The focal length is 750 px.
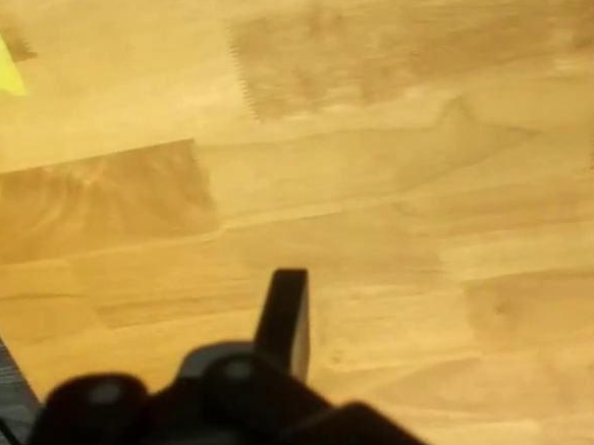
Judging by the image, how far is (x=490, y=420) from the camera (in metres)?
0.632

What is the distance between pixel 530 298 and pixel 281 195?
20.4 centimetres

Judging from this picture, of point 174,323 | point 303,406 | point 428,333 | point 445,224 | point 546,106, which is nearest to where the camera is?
point 303,406

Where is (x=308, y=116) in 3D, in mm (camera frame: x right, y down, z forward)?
(8, -72, 509)

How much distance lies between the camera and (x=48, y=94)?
537 mm

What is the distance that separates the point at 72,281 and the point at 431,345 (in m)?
0.296

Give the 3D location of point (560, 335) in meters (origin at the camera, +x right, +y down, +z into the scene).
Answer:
(0.207, 0.089, 0.571)

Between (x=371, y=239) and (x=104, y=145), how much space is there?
20.5cm

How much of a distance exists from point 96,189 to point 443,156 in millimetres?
259

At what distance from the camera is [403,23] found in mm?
463

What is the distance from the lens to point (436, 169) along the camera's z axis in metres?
0.513

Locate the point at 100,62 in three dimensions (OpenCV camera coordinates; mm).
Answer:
(-131, -108, 517)

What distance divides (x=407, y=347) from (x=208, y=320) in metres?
0.164

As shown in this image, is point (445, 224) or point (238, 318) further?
point (238, 318)

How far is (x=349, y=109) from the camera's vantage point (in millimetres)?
500

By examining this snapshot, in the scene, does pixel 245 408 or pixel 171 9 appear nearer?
pixel 245 408

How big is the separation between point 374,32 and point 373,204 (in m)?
0.127

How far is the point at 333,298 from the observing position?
0.589 m

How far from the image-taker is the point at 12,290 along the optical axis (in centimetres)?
64.6

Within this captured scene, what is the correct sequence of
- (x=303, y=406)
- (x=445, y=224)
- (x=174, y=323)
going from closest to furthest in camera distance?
(x=303, y=406)
(x=445, y=224)
(x=174, y=323)

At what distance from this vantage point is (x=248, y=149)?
531mm

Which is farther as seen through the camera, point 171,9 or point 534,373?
point 534,373

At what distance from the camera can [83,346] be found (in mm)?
666
